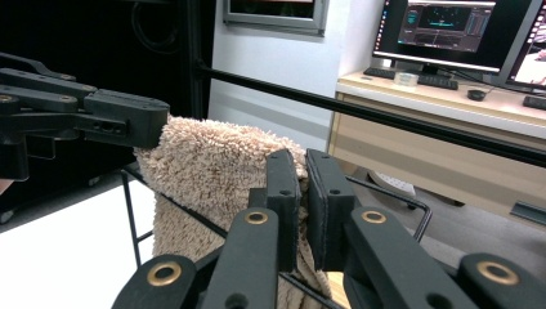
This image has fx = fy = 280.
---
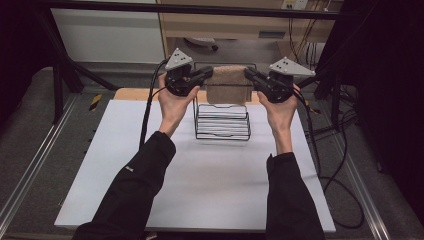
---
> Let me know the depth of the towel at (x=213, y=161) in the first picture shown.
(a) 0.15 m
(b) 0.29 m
a
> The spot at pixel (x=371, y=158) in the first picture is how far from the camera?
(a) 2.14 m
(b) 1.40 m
b
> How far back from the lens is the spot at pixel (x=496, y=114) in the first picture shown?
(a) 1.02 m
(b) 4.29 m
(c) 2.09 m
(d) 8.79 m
a
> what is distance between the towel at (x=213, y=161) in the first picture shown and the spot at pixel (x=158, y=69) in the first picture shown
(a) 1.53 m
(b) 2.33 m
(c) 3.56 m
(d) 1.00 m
a
